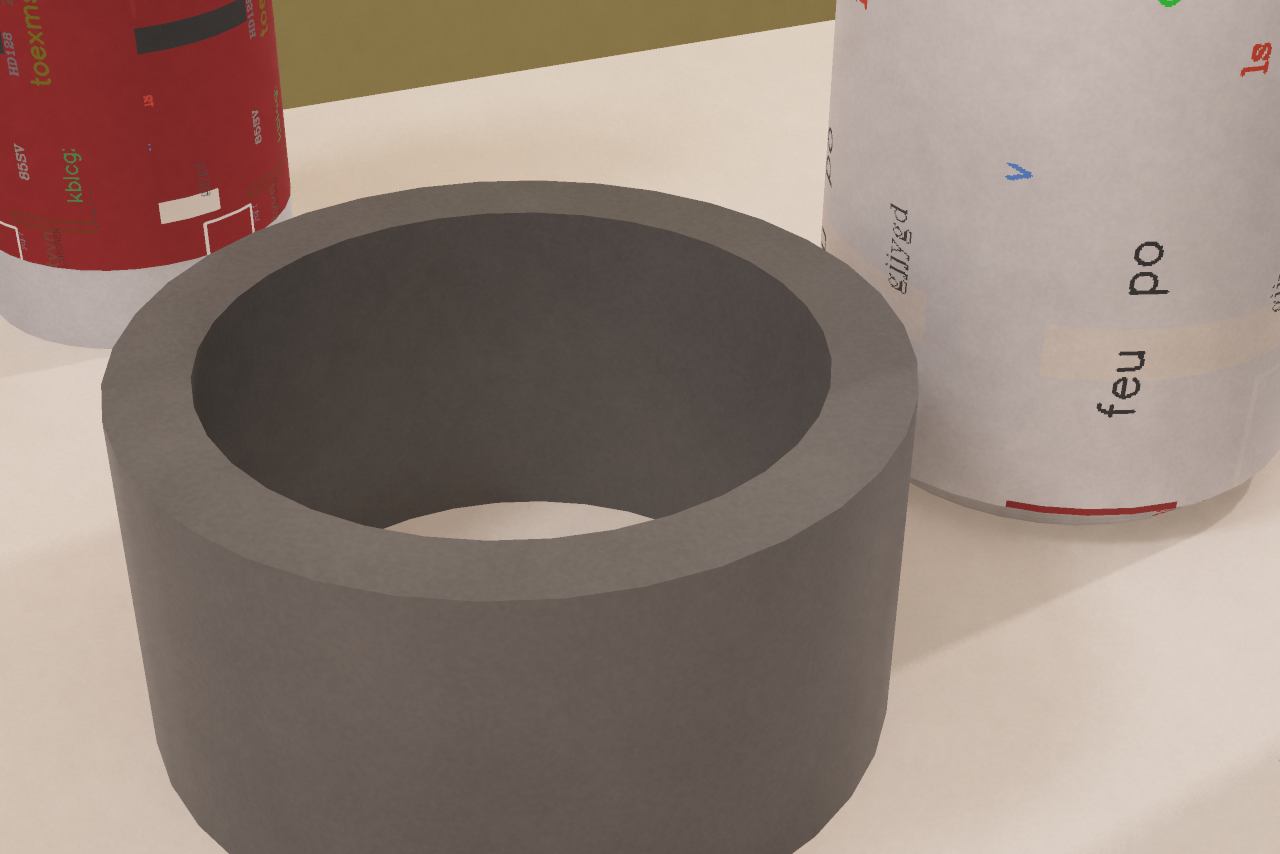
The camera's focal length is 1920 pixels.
The camera's distance to the point at x=607, y=405 comes out to twenty-eight centimetres.
Taking depth into account, the point at x=607, y=405 and the point at x=222, y=231 are eight centimetres apart.
The z-distance from the camera to the point at x=101, y=51 is thirty centimetres.
The point at x=231, y=469 sits twenty-one centimetres from the camera.
The range from the camera to the point at x=368, y=522 is twenty-eight centimetres.
